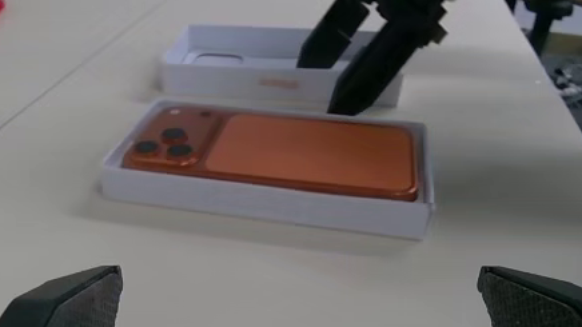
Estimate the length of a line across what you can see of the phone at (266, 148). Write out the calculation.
Physical span ≈ 15.3 cm
Edge pixels: (137, 135), (416, 165)
Span in pixels = sqrt((416 - 137)^2 + (165 - 135)^2) = 281 px
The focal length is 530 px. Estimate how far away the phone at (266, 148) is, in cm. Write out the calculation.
Distance = focal length * physical span / span in pixels = 530 * 15.3 / 281 = 28.9 cm
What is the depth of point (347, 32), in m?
0.369
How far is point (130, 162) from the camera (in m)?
0.278
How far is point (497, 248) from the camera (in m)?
0.248
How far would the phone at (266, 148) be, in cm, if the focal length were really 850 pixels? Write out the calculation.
Distance = focal length * physical span / span in pixels = 850 * 15.3 / 281 = 46.3 cm
